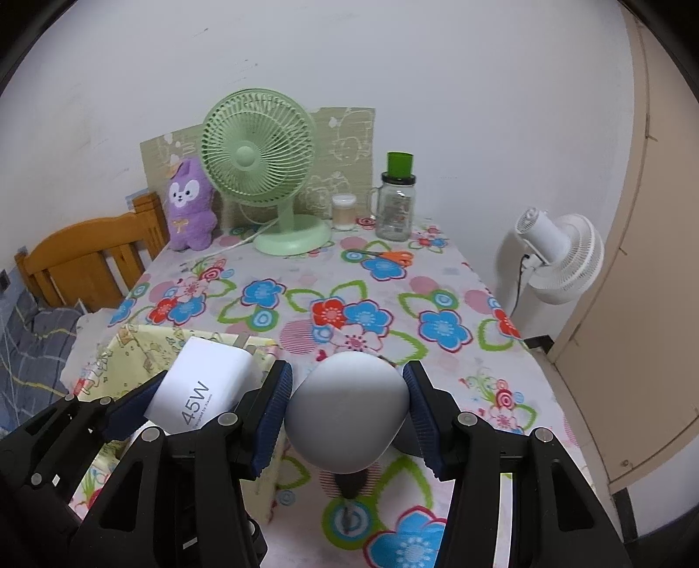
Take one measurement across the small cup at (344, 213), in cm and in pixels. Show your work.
Real span ≈ 8.5 cm
Opposite edges: (344, 193), (344, 230)
Span in the image = 230 − 193 = 37 px
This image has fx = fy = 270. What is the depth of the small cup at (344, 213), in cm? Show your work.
Distance = focal length × real span / span in the image = 270 × 8.5 / 37 = 62.0 cm
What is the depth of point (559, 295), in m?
0.557
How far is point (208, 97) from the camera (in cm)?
42.6
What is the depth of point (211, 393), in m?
0.109
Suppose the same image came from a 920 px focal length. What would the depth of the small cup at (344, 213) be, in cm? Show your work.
Distance = focal length × real span / span in the image = 920 × 8.5 / 37 = 211.4 cm
